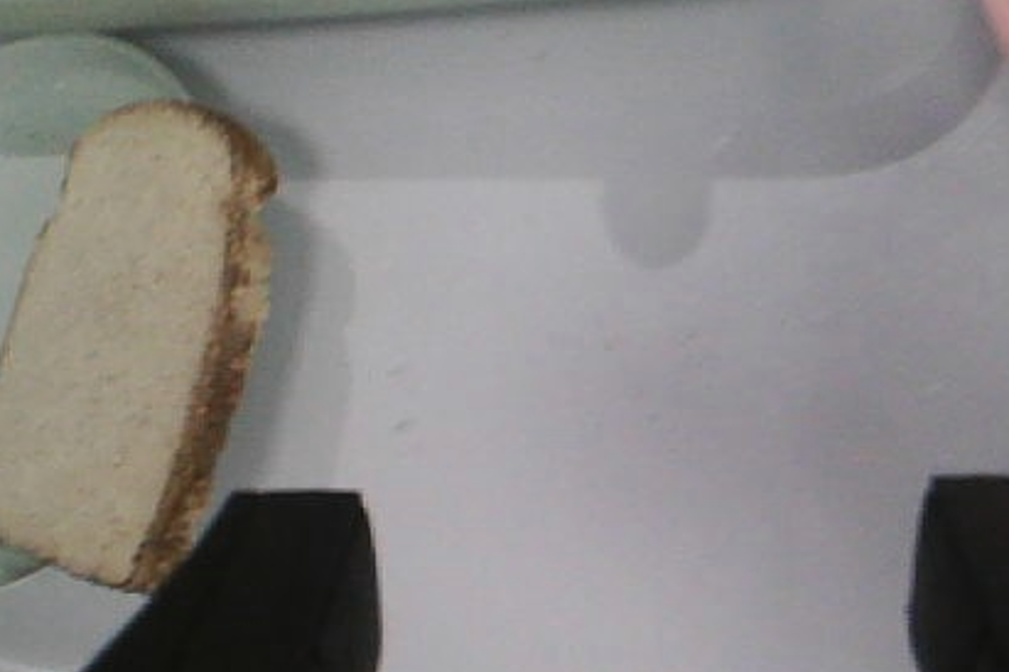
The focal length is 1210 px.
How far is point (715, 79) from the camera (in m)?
0.335
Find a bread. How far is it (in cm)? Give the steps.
Location: (87, 469)
Opposite edges: (52, 560), (215, 113)
Apparent size = √((215 − 52)² + (560 − 113)²) = 476 px
Real size ≈ 13.1 cm
Distance = focal length × real size ÷ apparent size = 1210 × 13.1 ÷ 476 = 33.3 cm
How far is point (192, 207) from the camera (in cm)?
34.7
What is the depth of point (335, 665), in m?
0.092
